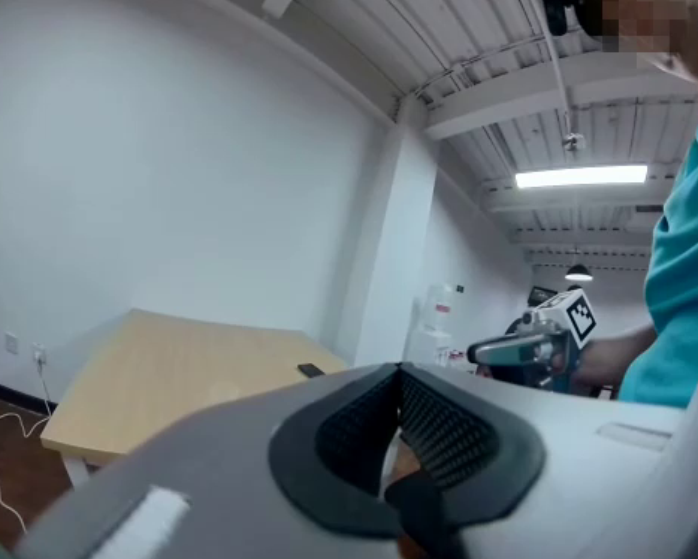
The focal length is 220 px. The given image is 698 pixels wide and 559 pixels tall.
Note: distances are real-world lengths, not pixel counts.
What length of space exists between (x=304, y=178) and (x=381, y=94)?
110.0cm

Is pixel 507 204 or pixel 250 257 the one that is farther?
pixel 507 204

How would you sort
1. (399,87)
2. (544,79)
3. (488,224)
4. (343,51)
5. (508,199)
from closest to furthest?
(544,79), (343,51), (399,87), (508,199), (488,224)

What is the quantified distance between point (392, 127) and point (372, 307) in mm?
1578

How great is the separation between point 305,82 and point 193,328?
171.3cm

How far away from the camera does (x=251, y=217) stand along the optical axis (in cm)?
128.8

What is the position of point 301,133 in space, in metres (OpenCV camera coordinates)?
(-0.355, -0.976, 1.360)

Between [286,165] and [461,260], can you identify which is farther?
[461,260]

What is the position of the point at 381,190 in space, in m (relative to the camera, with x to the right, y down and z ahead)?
(0.247, -0.700, 1.673)

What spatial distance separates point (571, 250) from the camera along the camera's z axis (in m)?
3.396

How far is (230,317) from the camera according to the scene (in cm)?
129.0

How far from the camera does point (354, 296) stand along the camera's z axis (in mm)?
1666

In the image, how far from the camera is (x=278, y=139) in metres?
1.287

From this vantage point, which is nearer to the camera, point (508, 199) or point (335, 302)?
point (335, 302)

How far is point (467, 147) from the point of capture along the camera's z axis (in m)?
2.192

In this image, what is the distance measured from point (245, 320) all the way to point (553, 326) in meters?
1.440

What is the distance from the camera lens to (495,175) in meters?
2.537

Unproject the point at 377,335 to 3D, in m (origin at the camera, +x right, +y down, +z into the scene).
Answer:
(0.203, 0.419, 1.654)

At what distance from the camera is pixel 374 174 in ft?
5.790

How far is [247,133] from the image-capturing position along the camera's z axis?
1174 mm

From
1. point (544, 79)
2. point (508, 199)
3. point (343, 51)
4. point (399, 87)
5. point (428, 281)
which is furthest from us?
point (508, 199)

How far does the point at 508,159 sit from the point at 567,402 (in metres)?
3.129

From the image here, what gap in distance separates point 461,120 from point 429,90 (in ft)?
1.551
